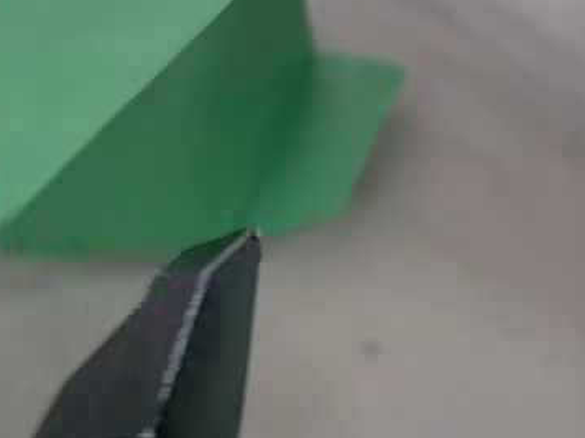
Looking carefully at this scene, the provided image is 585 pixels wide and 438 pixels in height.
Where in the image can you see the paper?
(148,112)

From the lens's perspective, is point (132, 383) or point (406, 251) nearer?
point (132, 383)

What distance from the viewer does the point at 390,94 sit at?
0.792ft

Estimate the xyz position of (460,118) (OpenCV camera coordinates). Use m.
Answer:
(0.068, -0.041, 0.258)

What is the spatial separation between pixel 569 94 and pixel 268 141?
0.179m

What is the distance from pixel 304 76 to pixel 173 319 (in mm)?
170

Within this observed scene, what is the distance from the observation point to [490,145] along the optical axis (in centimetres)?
25.5

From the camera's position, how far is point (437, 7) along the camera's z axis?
1.017 feet

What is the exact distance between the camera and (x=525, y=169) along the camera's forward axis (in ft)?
0.829

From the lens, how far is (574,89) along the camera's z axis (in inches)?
12.18

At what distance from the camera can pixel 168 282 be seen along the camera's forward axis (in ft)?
0.250

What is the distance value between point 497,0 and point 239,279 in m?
0.309

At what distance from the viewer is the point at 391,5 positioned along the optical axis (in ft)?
0.965

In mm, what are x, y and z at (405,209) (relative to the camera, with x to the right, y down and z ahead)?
(38, -3, 215)

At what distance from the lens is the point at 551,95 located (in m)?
0.298

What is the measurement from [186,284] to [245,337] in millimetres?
16

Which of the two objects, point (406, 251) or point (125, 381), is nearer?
point (125, 381)
